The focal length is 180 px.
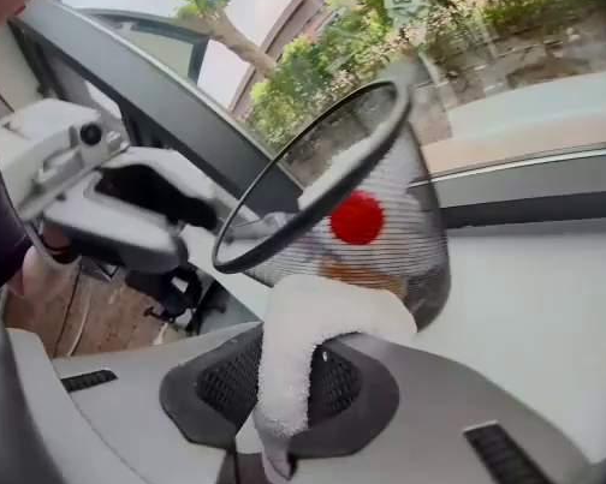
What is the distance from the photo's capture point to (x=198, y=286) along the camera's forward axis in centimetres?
138.9

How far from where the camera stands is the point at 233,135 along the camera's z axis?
382 mm

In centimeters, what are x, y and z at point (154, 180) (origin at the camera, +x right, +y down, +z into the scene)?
(-11.1, -4.6, 10.5)

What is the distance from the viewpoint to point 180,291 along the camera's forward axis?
48.62 inches

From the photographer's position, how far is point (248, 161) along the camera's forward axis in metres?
0.41

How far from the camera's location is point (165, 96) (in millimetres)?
271

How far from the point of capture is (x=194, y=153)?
0.33 m

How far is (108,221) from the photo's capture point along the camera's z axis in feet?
0.20

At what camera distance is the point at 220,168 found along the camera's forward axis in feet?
1.21

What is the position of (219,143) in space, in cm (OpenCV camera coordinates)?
(-19.1, -23.2, 36.3)

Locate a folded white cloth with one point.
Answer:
(310, 338)
